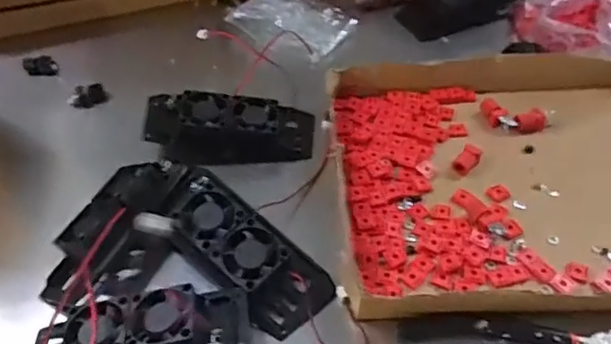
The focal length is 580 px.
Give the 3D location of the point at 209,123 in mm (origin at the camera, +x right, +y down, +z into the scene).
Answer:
(-77, -39, 463)

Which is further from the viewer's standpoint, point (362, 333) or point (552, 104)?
point (552, 104)

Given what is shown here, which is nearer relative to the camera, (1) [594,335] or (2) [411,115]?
(1) [594,335]

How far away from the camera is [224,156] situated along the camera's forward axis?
462mm

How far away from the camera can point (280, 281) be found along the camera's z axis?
0.39 meters

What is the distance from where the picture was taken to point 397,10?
61.0cm

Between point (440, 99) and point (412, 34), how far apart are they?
111 mm

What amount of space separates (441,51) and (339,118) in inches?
6.18

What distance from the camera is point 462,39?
58.7 cm

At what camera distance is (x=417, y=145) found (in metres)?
0.48

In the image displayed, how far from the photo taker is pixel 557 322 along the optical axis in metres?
0.36

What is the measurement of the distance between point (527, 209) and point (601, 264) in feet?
0.20

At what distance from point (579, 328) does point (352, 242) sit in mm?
147

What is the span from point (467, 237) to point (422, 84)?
0.549 ft

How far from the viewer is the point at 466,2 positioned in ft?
1.93

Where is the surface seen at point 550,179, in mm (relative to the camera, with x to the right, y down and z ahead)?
(189, 6, 458)

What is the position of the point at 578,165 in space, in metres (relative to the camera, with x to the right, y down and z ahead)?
(0.213, -0.005, 0.464)

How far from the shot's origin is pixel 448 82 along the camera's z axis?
0.52 metres

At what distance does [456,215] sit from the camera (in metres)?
0.43

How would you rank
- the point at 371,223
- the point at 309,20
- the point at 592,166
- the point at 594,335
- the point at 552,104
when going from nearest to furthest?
the point at 594,335, the point at 371,223, the point at 592,166, the point at 552,104, the point at 309,20

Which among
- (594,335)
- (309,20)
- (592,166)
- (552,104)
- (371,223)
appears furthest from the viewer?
(309,20)

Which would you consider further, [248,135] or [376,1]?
[376,1]

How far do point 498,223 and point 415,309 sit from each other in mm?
92
